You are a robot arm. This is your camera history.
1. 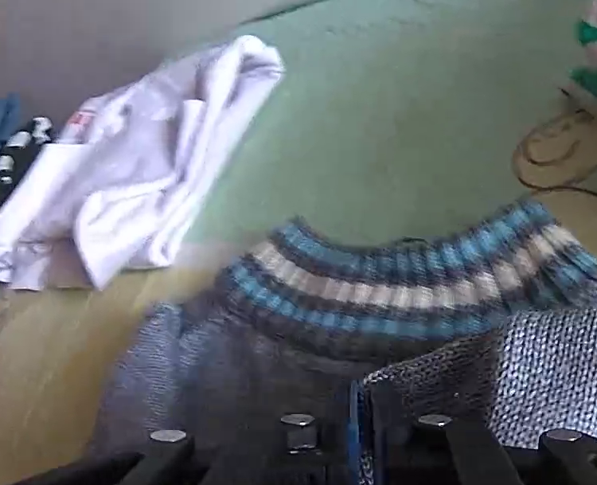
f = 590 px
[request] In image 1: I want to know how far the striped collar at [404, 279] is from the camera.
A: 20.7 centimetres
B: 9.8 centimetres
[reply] A: 20.7 centimetres
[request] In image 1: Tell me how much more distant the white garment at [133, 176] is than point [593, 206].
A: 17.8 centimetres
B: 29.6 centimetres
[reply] A: 17.8 centimetres
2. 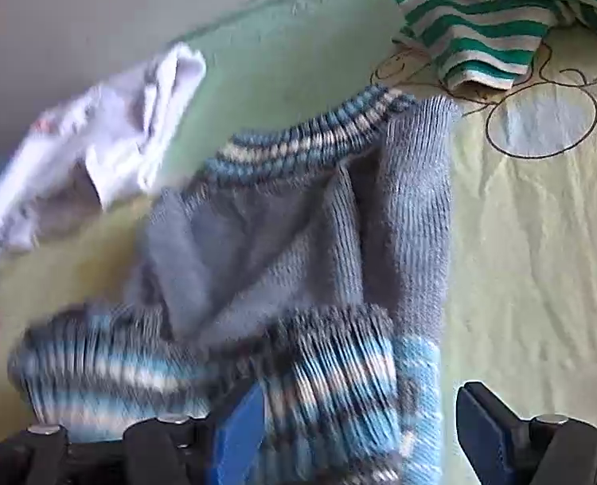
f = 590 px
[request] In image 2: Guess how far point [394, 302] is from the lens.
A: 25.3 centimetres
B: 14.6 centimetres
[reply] A: 25.3 centimetres
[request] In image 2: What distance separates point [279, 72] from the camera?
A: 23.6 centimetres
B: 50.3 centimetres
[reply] B: 50.3 centimetres
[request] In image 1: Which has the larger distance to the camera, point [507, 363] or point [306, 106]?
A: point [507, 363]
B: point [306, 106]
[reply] B: point [306, 106]
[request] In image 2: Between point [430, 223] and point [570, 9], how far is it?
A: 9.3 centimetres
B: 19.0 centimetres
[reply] B: 19.0 centimetres
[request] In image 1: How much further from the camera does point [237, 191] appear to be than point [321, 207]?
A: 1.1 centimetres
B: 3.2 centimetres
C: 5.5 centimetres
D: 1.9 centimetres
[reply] C: 5.5 centimetres
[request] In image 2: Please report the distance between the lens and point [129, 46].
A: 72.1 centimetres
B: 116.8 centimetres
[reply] A: 72.1 centimetres
